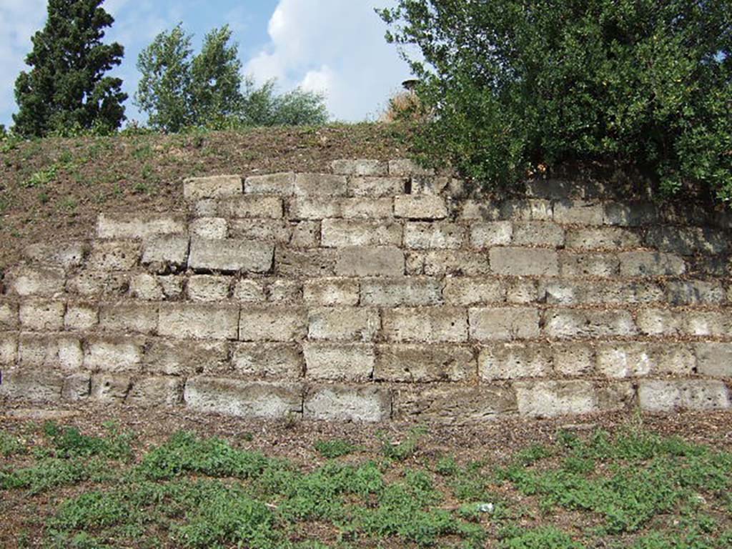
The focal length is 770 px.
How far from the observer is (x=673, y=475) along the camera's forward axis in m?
6.48

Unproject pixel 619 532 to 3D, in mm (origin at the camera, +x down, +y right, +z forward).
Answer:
(1890, 1859, 5668)

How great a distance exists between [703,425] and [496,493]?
265 centimetres

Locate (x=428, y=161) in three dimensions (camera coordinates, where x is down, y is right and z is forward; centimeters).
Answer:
(-144, 80, 983)

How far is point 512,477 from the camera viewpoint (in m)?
6.59

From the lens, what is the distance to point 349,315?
8375mm

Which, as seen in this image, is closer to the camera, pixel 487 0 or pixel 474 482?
pixel 474 482

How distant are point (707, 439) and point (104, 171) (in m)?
8.47

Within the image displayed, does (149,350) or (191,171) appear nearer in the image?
(149,350)

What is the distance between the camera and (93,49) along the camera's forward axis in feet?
70.8

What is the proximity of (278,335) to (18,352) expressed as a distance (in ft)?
9.73

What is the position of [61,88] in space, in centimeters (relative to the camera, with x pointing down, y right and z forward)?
(-501, -821, 2086)

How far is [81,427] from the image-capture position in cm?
757

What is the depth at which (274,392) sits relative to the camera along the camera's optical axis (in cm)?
790

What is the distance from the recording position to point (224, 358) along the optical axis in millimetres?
8273

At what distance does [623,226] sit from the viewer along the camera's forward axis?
31.1 feet

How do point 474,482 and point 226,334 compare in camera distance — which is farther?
point 226,334

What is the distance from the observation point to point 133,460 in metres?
6.83

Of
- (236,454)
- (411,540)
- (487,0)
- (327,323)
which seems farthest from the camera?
(487,0)

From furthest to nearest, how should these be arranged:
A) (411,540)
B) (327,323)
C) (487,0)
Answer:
(487,0)
(327,323)
(411,540)

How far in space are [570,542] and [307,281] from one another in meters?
4.32

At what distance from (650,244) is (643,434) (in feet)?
9.59

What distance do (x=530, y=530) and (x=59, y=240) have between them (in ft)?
22.4
